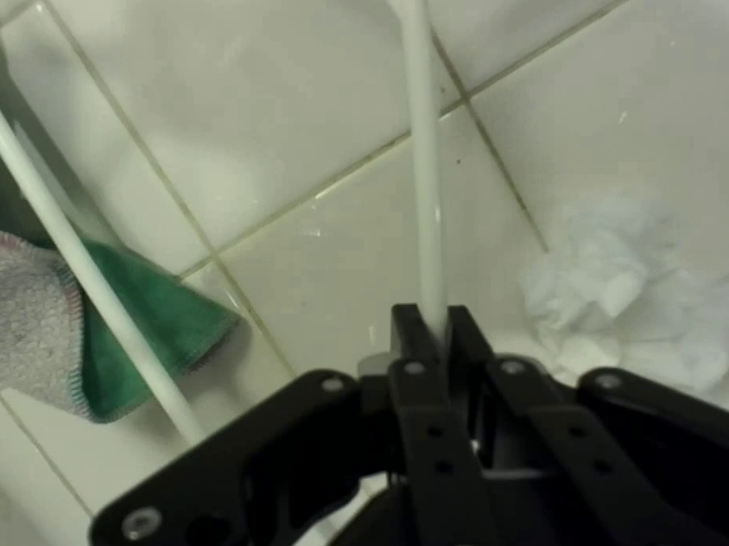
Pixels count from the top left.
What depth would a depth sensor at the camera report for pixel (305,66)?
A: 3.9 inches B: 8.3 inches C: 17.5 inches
B
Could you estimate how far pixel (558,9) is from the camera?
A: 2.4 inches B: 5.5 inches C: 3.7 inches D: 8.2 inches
D
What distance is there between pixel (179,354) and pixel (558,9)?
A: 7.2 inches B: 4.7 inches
A
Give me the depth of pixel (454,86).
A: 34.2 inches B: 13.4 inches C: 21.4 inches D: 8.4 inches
D
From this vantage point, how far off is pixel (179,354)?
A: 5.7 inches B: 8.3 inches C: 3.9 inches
B
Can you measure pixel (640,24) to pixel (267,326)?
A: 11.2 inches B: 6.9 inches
B
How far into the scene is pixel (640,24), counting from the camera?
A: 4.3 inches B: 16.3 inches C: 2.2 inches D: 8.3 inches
D
